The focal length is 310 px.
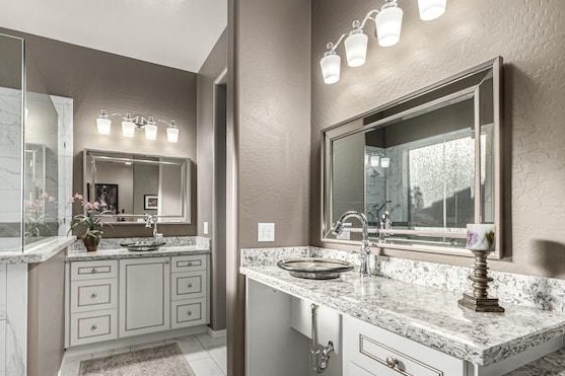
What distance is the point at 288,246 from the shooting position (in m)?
2.07

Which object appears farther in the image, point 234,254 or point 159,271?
point 159,271

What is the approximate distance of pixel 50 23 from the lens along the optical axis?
2689mm

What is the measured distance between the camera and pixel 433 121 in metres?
1.44

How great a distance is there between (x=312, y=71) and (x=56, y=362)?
2.65 m

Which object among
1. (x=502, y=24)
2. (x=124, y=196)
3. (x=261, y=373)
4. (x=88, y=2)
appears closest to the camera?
(x=502, y=24)

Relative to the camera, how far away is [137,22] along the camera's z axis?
272 centimetres

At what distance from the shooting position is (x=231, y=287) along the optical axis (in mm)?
1954

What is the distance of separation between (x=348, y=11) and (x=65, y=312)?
3032 millimetres

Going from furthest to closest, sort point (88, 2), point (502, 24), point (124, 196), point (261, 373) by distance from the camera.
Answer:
point (124, 196)
point (88, 2)
point (261, 373)
point (502, 24)

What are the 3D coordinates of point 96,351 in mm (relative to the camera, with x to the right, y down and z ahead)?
(-1600, 1407, 2535)

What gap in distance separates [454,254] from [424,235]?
0.17 meters

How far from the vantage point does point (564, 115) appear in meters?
1.03

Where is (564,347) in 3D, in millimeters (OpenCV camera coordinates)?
(850, 483, 970)

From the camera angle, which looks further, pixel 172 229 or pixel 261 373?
pixel 172 229

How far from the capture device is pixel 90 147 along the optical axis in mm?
3014

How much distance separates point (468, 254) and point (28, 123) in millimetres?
2218

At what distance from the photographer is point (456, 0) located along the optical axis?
1.35m

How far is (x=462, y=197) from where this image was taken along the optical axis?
1282 millimetres

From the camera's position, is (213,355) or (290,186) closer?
(290,186)

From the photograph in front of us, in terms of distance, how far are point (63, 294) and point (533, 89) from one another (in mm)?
3056

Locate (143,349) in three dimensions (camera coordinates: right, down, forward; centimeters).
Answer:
(-123, 142, 261)

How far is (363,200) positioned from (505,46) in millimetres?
908
